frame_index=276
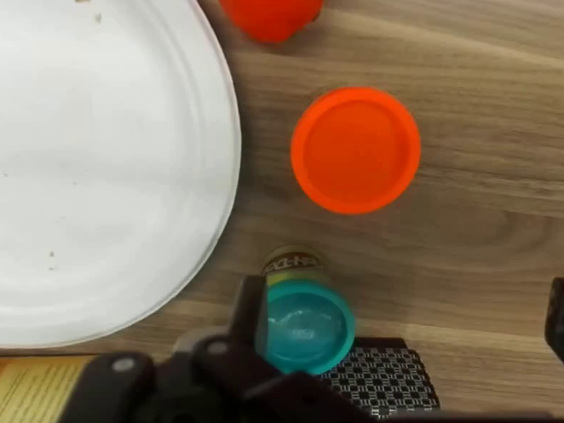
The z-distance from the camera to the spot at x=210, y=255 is 283 millimetres.
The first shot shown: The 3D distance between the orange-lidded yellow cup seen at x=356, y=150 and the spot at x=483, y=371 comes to 191 millimetres.
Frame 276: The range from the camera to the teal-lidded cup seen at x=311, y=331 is 234 millimetres.
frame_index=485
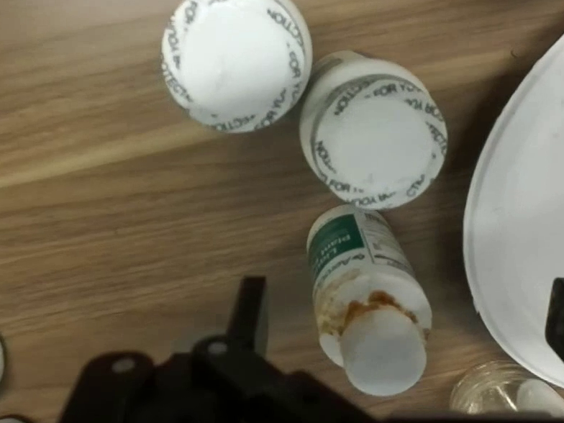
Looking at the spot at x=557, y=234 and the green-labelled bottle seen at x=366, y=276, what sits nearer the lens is the green-labelled bottle seen at x=366, y=276.
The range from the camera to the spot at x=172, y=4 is 219 millimetres.
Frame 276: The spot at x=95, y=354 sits 302 millimetres from the camera.
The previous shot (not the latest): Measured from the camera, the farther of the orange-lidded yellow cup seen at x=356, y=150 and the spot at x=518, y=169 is the spot at x=518, y=169.
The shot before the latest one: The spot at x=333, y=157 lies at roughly 211 millimetres from the camera.
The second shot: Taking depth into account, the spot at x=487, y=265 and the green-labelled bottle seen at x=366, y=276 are 87 millimetres apart.
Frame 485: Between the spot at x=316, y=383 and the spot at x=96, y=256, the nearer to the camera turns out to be the spot at x=316, y=383.
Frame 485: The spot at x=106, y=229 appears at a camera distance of 252 millimetres.
